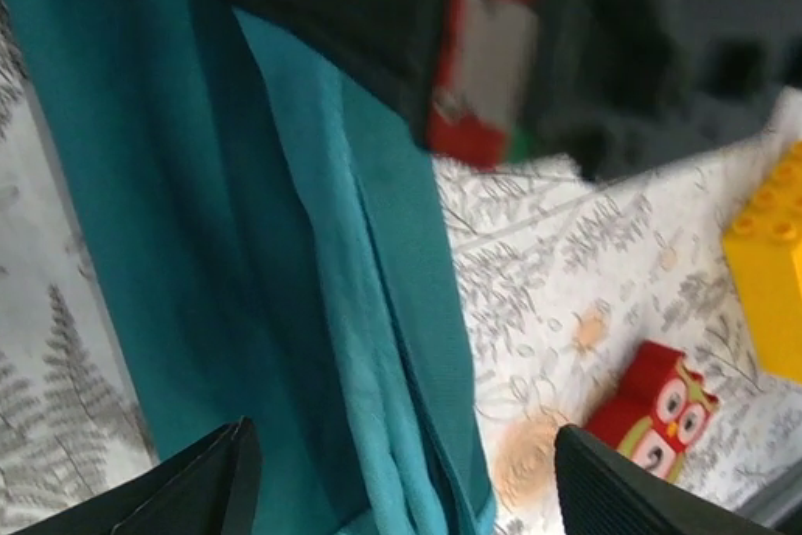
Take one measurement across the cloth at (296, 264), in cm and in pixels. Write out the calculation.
True size ≈ 9.0 cm
Edges: (114, 326), (442, 215)
Size in pixels = √((442 - 114)² + (326 - 215)²) = 346 px
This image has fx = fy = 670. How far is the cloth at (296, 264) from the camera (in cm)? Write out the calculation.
Distance = focal length · true size / size in pixels = 670 · 9.0 / 346 = 17.4 cm
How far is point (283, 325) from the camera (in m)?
0.173
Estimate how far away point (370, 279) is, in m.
0.167
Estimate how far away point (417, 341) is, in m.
0.187
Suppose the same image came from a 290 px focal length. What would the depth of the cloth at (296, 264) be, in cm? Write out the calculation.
Distance = focal length · true size / size in pixels = 290 · 9.0 / 346 = 7.5 cm
